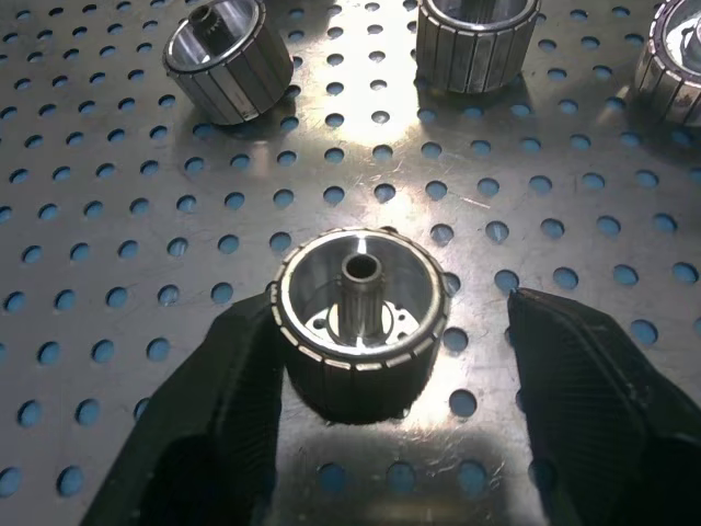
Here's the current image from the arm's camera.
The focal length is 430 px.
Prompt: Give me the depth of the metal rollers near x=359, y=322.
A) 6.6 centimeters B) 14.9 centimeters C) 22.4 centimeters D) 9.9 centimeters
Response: D

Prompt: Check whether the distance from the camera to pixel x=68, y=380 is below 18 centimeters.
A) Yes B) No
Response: A

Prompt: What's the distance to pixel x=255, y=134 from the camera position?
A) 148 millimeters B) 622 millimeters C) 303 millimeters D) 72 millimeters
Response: A

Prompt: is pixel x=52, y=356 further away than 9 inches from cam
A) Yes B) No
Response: B

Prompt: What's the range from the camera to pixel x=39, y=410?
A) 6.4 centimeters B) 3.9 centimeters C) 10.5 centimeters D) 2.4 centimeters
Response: C

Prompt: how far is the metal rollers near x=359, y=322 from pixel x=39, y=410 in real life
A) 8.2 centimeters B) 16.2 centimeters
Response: A

